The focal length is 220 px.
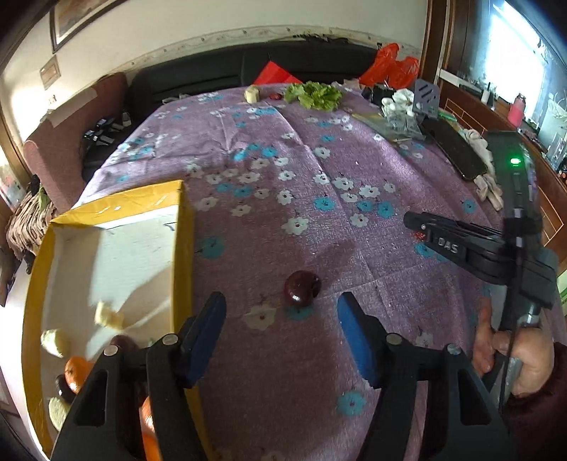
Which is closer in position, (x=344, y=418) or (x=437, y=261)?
(x=344, y=418)

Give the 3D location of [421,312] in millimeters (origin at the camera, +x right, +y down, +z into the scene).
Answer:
(128, 68, 162)

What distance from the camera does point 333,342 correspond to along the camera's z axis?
154mm

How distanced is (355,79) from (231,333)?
123.6 cm

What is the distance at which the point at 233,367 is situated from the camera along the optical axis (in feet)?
0.470

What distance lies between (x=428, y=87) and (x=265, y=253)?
445 millimetres

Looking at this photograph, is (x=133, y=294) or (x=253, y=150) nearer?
(x=133, y=294)

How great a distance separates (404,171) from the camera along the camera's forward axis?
0.856 feet

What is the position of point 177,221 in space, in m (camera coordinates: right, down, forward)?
(-0.090, -0.015, 0.171)

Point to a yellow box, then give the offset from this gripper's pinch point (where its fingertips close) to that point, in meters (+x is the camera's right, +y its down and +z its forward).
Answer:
(183, 248), offset (-0.084, -0.026, 0.042)

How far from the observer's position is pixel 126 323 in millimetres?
153

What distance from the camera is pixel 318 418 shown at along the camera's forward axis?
0.118 meters

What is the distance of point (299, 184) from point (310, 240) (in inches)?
3.15

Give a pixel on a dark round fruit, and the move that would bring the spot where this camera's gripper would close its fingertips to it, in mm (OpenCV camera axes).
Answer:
(302,286), offset (15, 1, 31)

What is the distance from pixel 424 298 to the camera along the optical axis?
0.556 feet

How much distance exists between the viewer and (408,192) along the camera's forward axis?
0.828ft

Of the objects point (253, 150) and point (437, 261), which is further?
point (253, 150)

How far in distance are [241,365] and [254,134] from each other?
330mm

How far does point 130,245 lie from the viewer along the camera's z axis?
0.664 ft
